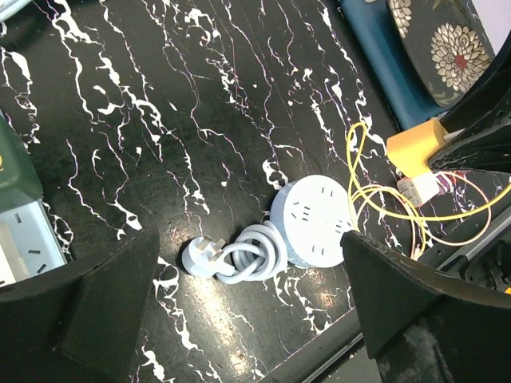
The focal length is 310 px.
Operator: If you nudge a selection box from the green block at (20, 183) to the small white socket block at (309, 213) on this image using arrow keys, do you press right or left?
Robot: right
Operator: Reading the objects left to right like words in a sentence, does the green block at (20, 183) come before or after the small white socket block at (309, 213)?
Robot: before
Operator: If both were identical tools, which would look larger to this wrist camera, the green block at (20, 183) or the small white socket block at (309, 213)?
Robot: the green block
